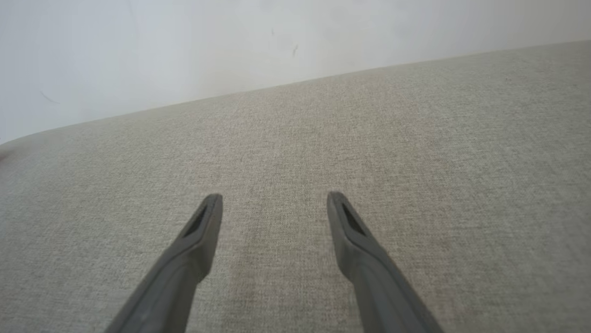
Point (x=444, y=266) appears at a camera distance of 10.3 cm.
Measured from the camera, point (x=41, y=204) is 19.7 cm away.
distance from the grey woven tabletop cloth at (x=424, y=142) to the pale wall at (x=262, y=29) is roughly 36.1 cm
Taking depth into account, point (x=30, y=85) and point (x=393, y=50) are 70.5 cm apart.
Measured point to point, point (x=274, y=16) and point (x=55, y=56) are 42.5 cm apart.
